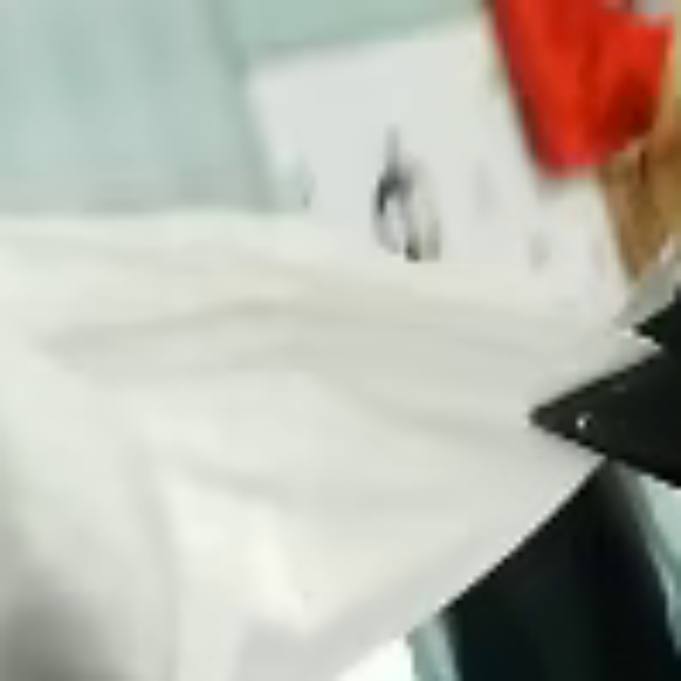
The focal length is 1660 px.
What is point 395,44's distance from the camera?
1.092m

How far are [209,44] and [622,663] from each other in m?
0.542

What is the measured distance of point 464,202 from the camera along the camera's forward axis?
115.3 cm

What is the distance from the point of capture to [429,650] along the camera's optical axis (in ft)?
2.925

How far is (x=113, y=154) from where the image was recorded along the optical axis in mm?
732

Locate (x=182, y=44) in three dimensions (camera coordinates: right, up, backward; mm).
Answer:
(-77, 142, -810)

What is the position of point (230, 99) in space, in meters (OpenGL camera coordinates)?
(-0.056, 0.121, -0.851)

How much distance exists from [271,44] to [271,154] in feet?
0.220

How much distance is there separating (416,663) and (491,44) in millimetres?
580

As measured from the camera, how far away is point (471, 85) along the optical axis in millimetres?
1218

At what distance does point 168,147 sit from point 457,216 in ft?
1.256

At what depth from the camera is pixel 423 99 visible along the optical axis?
3.658 feet

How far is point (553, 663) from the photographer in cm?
103.3

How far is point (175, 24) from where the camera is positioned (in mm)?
809

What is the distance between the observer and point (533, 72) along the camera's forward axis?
4.375 feet

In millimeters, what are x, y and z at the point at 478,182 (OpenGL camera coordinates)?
(94, 109, -1185)

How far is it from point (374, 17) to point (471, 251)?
17.2 cm
